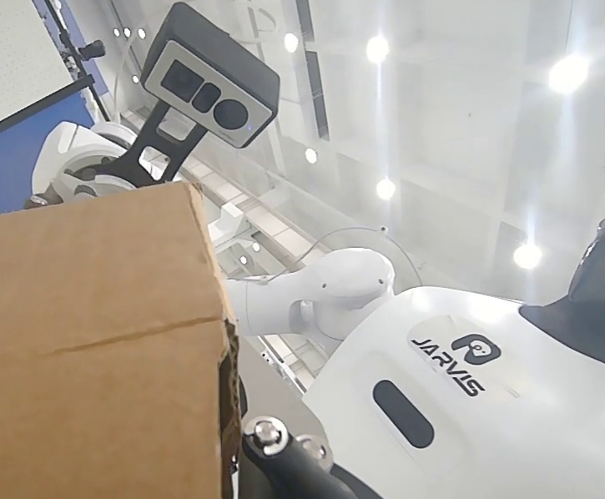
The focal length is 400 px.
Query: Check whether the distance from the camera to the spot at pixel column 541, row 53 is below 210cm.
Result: No.
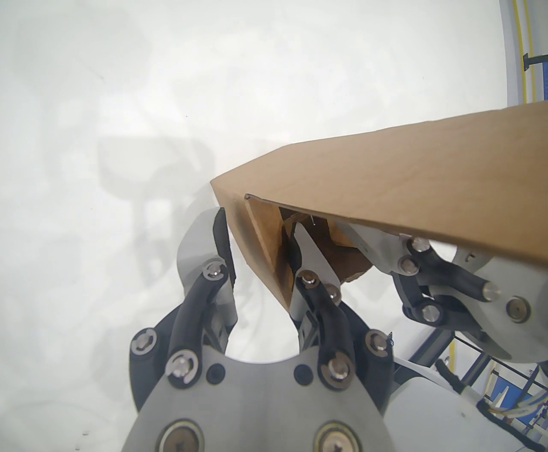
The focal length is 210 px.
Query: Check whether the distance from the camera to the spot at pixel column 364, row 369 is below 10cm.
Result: Yes.
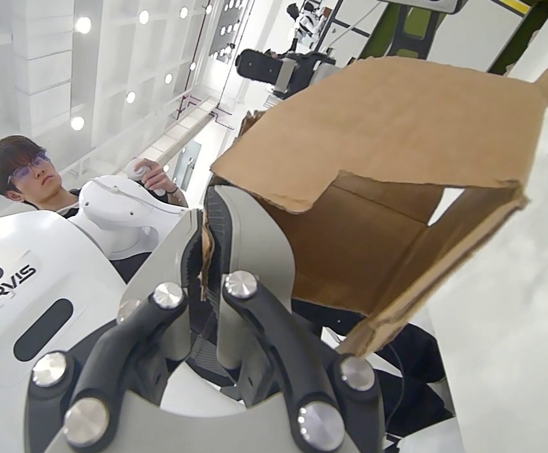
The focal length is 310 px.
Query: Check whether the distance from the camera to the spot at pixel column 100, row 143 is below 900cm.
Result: Yes.
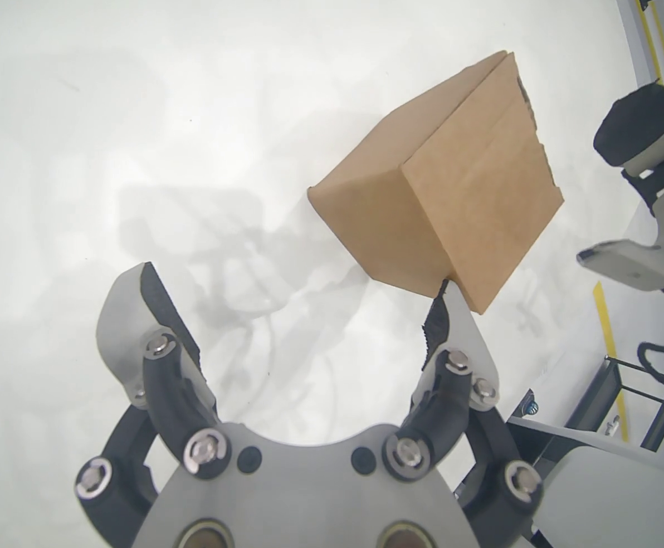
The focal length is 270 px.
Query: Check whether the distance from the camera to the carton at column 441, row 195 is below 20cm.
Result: Yes.
